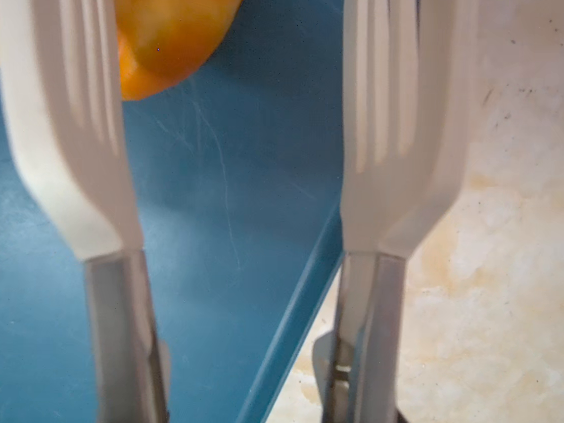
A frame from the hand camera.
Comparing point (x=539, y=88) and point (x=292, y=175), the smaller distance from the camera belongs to point (x=292, y=175).
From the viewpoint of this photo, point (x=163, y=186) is 5.4 inches away.
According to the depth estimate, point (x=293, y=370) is 7.8 inches from the camera.
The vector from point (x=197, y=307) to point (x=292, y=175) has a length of 2.9 inches.
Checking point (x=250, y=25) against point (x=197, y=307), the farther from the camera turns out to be point (x=197, y=307).
